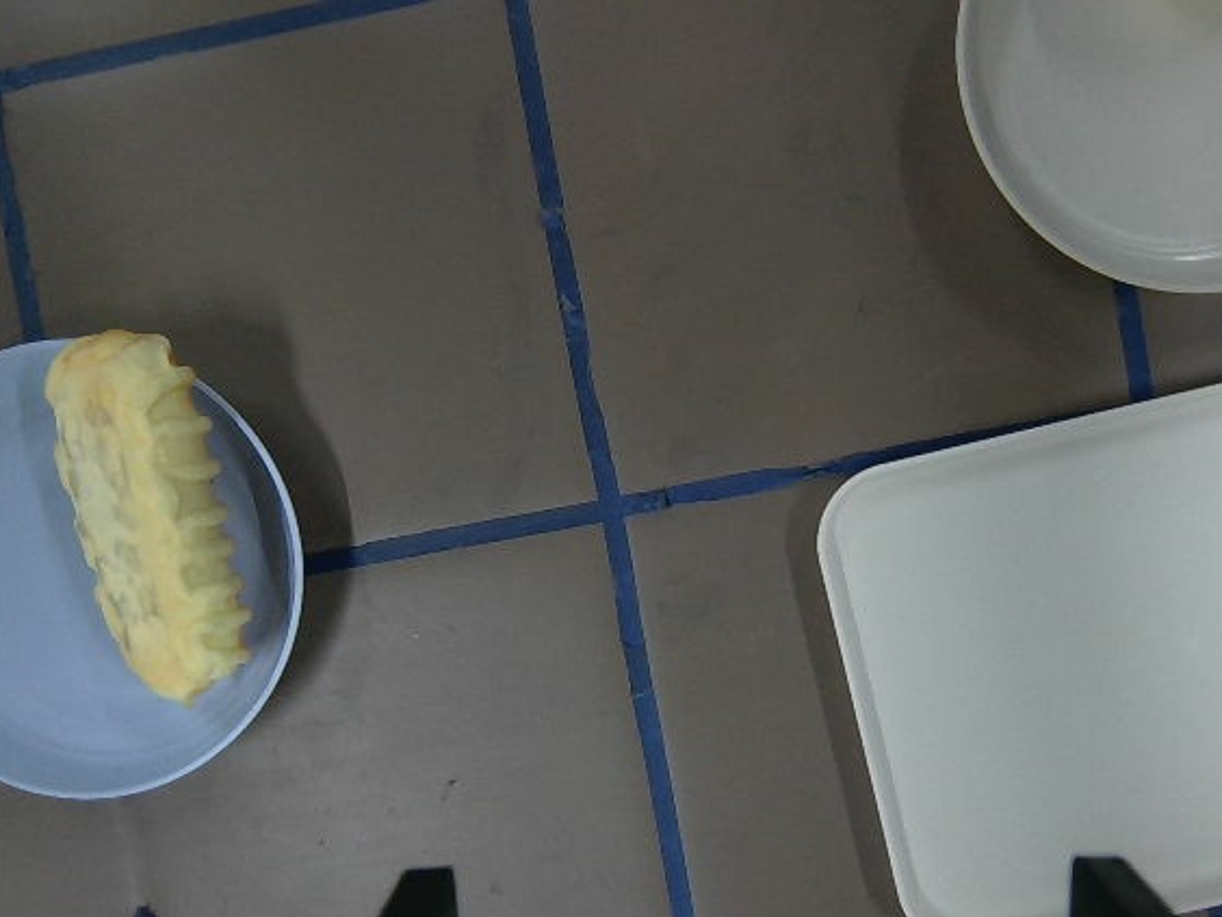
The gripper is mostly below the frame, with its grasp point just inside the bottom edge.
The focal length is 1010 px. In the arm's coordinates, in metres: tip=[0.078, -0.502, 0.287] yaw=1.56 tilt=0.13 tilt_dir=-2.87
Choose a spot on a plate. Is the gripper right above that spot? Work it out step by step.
Plate: at (74, 725)
Going straight down, the gripper lands at: (737, 657)
Offset right in the picture ≈ -0.305 m
Offset up in the picture ≈ -0.024 m
Picture right, in the arm's axes = (cos(yaw), sin(yaw)) = (cos(1.56), sin(1.56)) = (0.011, 1.000)
Picture up, in the arm's axes = (-sin(yaw), cos(yaw)) = (-1.000, 0.011)
Move = offset right × picture right + offset up × picture up = -0.305 × (0.011, 1.000) + (-0.024) × (-1.000, 0.011) = (0.021, -0.305) m
Goal = tip + move = (0.078, -0.502) + (0.021, -0.305) = (0.099, -0.807) m
Length of the move = √(0.021² + (-0.305)²) = 0.306 m
Lined up (within 0.02 m)? 0.306 ≥ 0.02, so no
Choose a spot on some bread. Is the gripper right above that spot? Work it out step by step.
Bread: at (137, 465)
Going straight down, the gripper lands at: (737, 657)
Offset right in the picture ≈ -0.233 m
Offset up in the picture ≈ 0.088 m
Picture right, in the arm's axes = (cos(yaw), sin(yaw)) = (cos(1.56), sin(1.56)) = (0.011, 1.000)
Picture up, in the arm's axes = (-sin(yaw), cos(yaw)) = (-1.000, 0.011)
Move = offset right × picture right + offset up × picture up = -0.233 × (0.011, 1.000) + 0.088 × (-1.000, 0.011) = (-0.091, -0.232) m
Goal = tip + move = (0.078, -0.502) + (-0.091, -0.232) = (-0.013, -0.734) m
Length of the move = √((-0.091)² + (-0.232)²) = 0.249 m
Lined up (within 0.02 m)? 0.249 ≥ 0.02, so no
